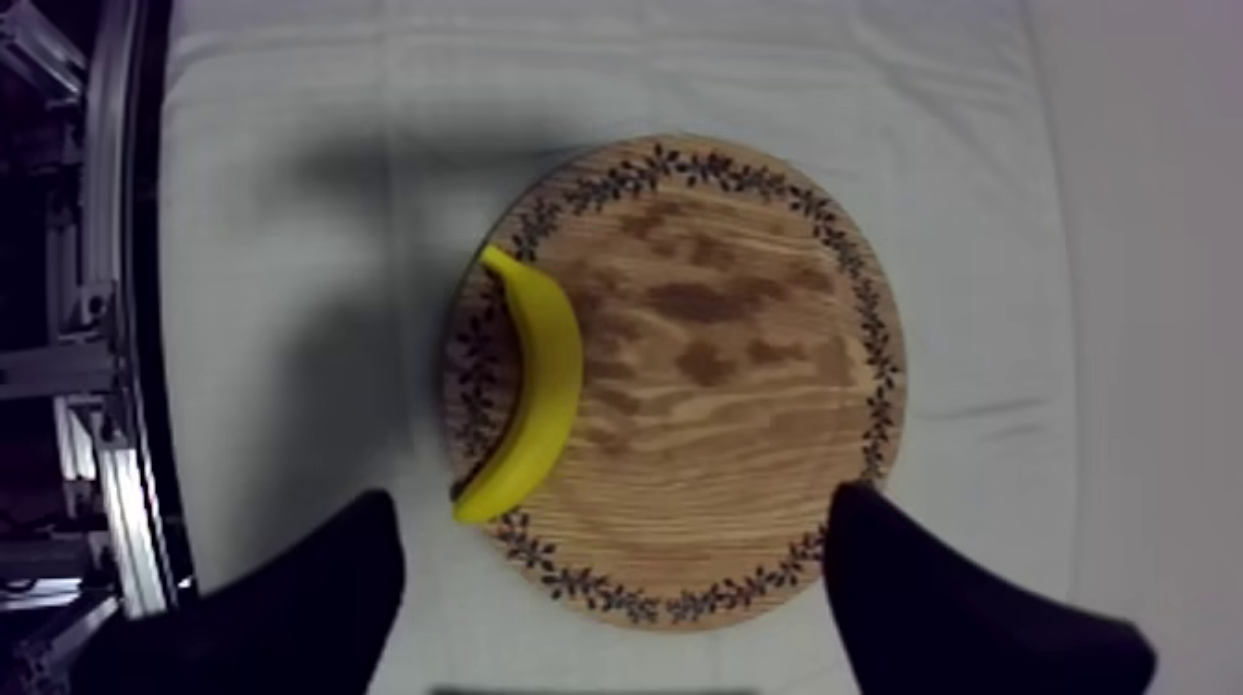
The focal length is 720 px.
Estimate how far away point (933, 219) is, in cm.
49.3
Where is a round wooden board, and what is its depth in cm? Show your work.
Position in the image: (709, 259)
Opposite edges: (692, 629), (698, 138)
Size in the image = √((698 - 692)² + (629 - 138)²) = 491 px
Physical size ≈ 30.3 cm
Depth = focal length · physical size / size in the image = 720 · 30.3 / 491 = 44.4 cm
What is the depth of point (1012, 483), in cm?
52.4
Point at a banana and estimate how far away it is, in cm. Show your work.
Position in the image: (520, 464)
Opposite edges: (511, 507), (537, 270)
Size in the image = √((537 - 511)² + (507 - 270)²) = 238 px
Physical size ≈ 12.5 cm
Depth = focal length · physical size / size in the image = 720 · 12.5 / 238 = 37.8 cm
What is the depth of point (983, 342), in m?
0.510
